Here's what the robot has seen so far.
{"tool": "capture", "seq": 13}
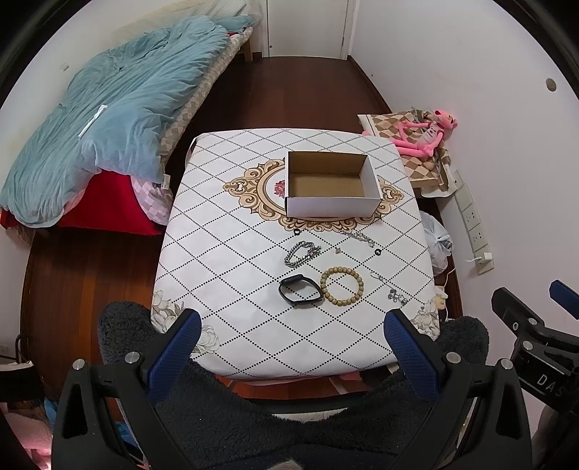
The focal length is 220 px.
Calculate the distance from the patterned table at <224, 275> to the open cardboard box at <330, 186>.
Approx. 0.292 m

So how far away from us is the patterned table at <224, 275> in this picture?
Approx. 0.394 m

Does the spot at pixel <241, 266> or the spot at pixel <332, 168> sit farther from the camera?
The spot at pixel <332, 168>

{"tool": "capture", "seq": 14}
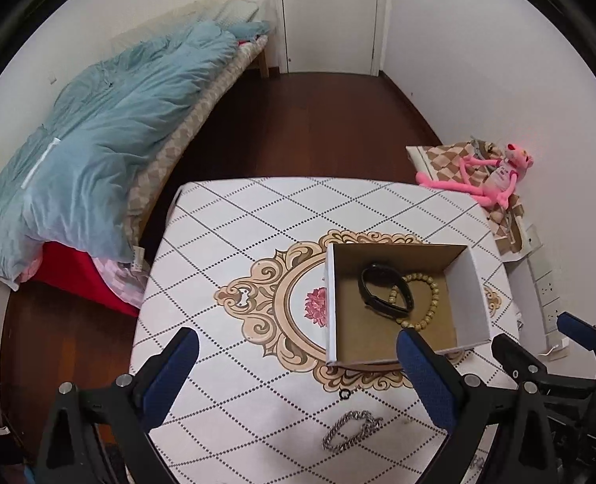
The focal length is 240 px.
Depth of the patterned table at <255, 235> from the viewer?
Approx. 0.344 m

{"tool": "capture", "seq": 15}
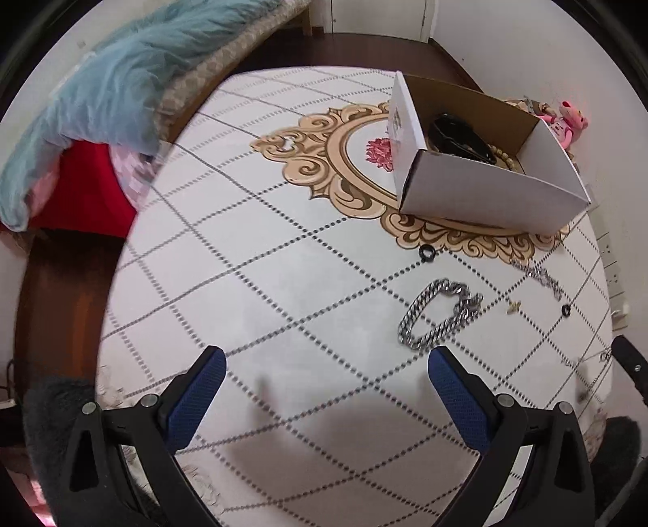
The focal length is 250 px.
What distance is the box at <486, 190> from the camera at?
Approx. 0.143 m

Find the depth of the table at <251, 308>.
Approx. 0.167 m

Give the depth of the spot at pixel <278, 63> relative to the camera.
Approx. 1.112 m

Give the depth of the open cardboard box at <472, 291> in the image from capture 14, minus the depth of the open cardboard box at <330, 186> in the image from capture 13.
-0.247 m

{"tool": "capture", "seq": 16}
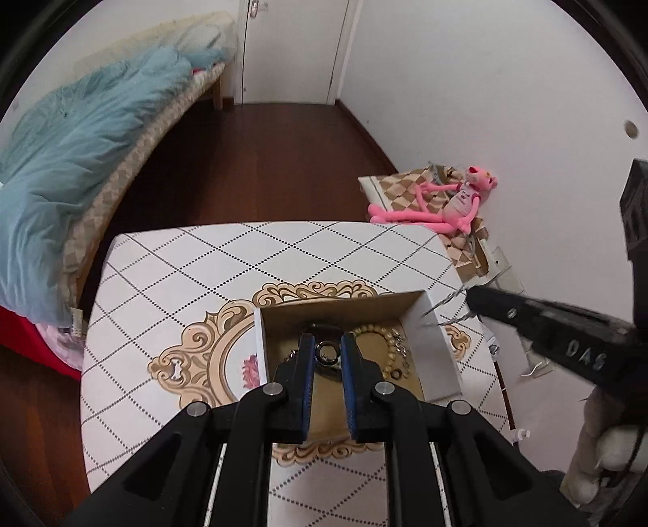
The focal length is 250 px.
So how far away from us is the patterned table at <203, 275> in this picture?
Approx. 0.296 m

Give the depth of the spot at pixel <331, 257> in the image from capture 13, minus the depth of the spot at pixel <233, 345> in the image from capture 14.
0.151 m

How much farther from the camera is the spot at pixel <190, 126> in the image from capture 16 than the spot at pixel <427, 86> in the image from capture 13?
0.644 m

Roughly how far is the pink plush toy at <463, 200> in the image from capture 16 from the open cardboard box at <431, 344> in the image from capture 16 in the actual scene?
Approx. 0.655 m

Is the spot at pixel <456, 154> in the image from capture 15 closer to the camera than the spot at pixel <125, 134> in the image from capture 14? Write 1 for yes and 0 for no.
1

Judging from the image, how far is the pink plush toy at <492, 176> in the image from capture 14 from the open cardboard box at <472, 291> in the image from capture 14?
Approx. 0.671 m

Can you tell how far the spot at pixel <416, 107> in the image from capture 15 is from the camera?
Approx. 0.195 m

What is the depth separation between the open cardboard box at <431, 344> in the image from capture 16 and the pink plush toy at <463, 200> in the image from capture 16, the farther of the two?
Approx. 0.459 m

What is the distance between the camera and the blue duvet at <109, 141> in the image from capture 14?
Approx. 0.325 m

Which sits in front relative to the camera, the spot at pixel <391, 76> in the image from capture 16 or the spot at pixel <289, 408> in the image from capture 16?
The spot at pixel <289, 408> in the image from capture 16

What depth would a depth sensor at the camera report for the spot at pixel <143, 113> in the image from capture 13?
Approx. 0.420 m

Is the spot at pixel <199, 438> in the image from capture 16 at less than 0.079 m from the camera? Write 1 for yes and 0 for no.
1

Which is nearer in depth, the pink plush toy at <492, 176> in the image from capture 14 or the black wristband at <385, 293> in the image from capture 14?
The black wristband

